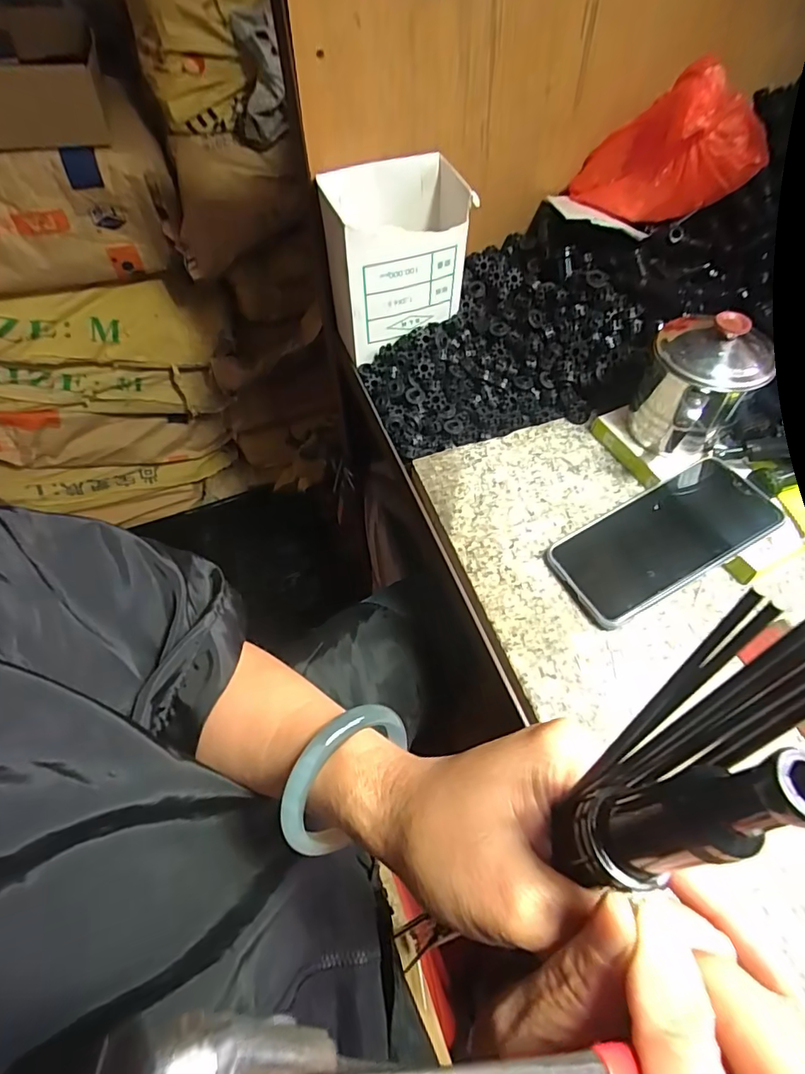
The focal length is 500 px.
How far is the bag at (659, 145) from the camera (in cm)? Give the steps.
Edge pixels: (571, 200), (724, 68)
Real size ≈ 18.5 cm
Apparent size = √((724 - 571)² + (200 - 68)²) = 202 px
Distance = focal length × real size / apparent size = 500 × 18.5 / 202 = 45.8 cm
